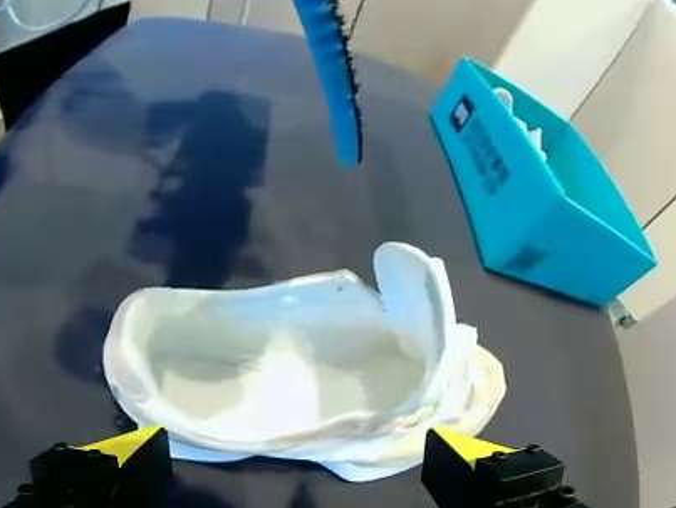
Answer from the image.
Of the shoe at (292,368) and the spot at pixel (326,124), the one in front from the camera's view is the shoe at (292,368).
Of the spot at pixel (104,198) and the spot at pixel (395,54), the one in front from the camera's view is the spot at pixel (104,198).
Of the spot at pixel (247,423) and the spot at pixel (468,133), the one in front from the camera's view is the spot at pixel (247,423).
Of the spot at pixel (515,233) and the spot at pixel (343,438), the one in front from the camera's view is the spot at pixel (343,438).
